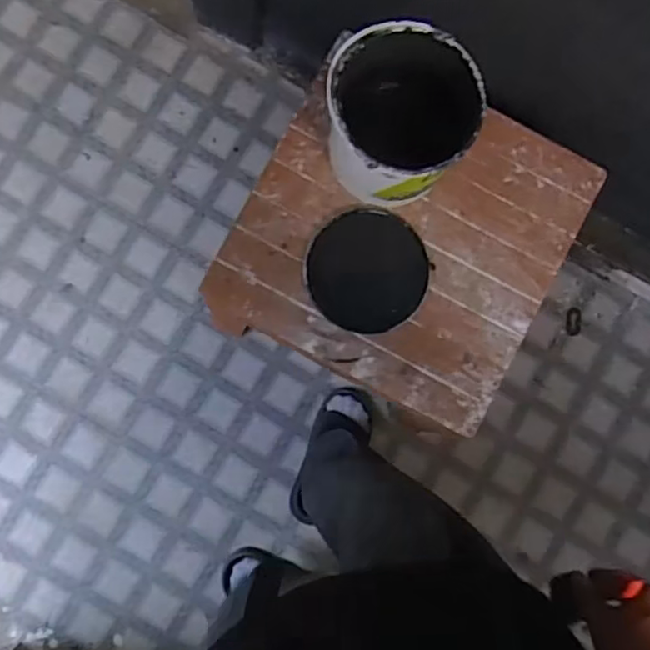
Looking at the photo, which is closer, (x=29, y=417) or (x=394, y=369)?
(x=394, y=369)

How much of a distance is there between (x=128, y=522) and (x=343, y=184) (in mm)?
839

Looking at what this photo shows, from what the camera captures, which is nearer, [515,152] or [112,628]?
[515,152]

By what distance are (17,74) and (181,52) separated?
353mm

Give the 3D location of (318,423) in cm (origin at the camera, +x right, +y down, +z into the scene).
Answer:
(-1.3, 20.5, 137.0)

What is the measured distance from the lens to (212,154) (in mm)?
1409

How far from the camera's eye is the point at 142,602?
1343 mm

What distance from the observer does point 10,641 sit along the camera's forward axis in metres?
1.30

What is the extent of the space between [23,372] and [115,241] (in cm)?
32.8

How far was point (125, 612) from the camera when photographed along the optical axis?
52.59 inches

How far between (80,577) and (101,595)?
0.06 metres

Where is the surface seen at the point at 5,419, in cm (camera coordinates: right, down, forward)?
(-65.1, 19.3, 134.6)

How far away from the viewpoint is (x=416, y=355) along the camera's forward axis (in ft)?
3.16

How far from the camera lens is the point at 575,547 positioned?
138.9 cm

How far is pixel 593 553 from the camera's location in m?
1.39

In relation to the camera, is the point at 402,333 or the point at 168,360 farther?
the point at 168,360

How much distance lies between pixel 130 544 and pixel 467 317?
0.85m

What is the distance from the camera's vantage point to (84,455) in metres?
1.36

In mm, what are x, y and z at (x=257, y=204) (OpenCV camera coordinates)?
(-98, -176, 965)

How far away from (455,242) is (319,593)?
0.58m

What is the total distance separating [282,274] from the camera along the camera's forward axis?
95.1cm
